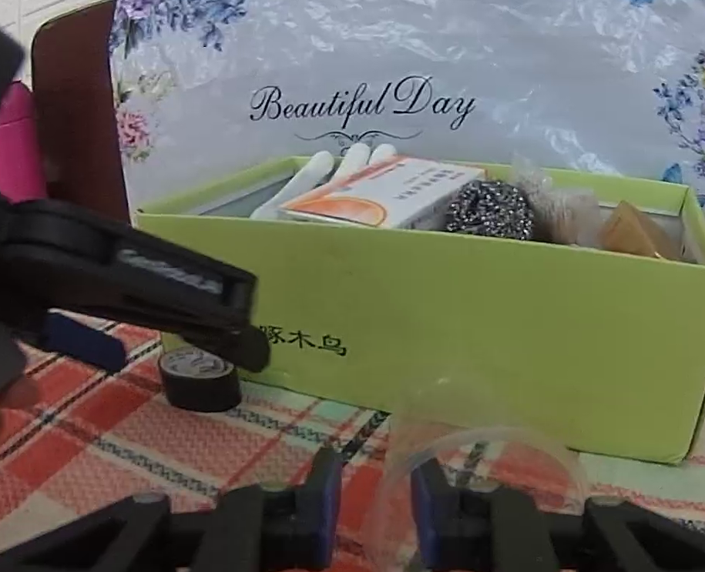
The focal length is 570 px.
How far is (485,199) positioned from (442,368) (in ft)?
0.276

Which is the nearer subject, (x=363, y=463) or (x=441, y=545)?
(x=441, y=545)

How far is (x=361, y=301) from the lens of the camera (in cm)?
24.1

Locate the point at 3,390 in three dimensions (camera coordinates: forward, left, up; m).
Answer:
(0.172, 0.123, -0.035)

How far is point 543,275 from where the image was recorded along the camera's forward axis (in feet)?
0.655

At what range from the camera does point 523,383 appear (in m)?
0.221

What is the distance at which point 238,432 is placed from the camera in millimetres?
252

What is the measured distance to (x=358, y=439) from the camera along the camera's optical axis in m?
0.243

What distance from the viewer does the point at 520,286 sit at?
20.5 cm

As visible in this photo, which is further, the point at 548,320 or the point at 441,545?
the point at 548,320

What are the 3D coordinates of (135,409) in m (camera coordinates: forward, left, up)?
(0.274, 0.112, -0.062)

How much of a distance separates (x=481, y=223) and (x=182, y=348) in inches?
6.60

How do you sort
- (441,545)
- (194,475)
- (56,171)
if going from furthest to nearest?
(56,171)
(194,475)
(441,545)

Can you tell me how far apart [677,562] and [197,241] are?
246 millimetres

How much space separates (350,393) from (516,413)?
0.079 metres

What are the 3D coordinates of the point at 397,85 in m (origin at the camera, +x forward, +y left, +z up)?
(0.368, -0.029, 0.135)

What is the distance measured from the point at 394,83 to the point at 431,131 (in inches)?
1.64

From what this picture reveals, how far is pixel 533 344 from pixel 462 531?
133mm

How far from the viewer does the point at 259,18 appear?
39.4cm

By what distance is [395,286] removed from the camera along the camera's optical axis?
230mm

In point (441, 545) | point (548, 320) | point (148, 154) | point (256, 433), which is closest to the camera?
point (441, 545)

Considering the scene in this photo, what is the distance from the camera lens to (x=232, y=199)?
0.356 m

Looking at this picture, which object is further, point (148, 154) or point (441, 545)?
point (148, 154)
